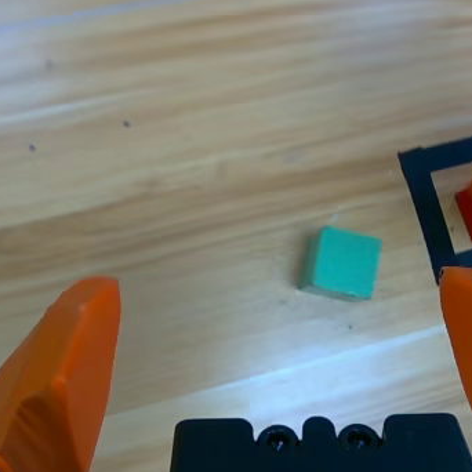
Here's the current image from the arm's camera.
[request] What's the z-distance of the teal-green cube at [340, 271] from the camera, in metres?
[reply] 0.347 metres.
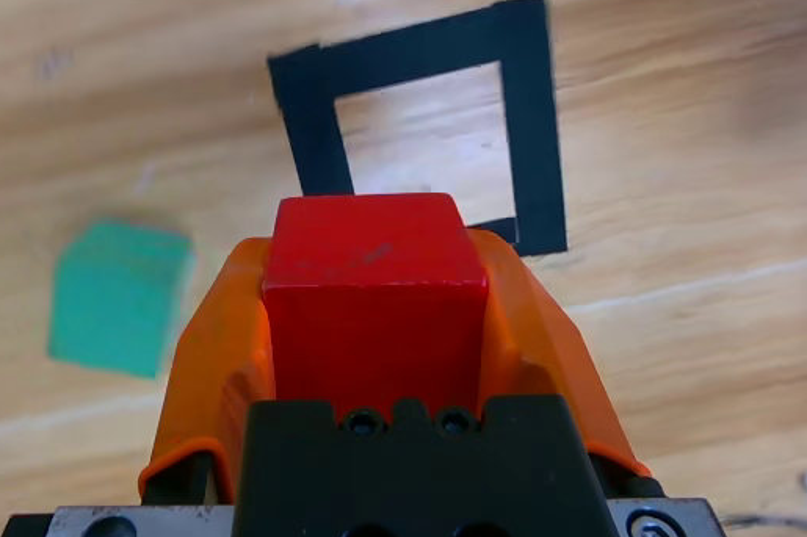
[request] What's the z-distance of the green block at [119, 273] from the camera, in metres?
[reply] 0.211 metres.
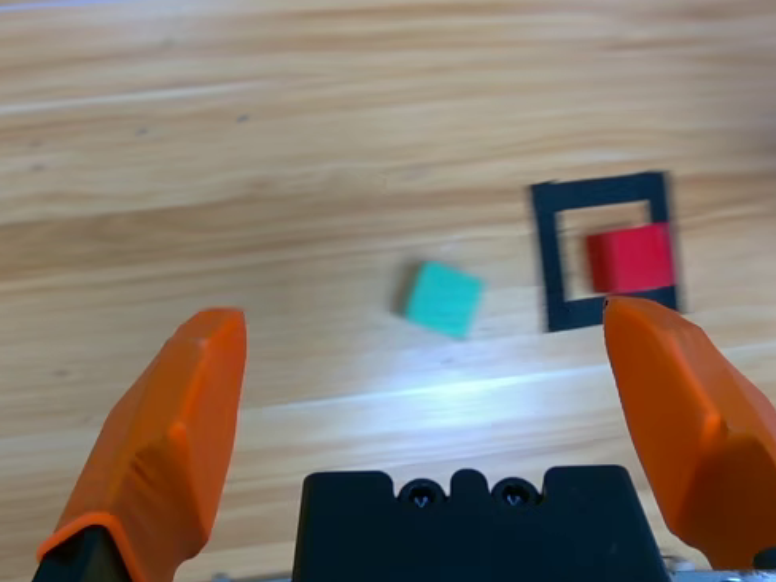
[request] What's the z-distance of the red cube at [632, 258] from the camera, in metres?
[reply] 0.397 metres.
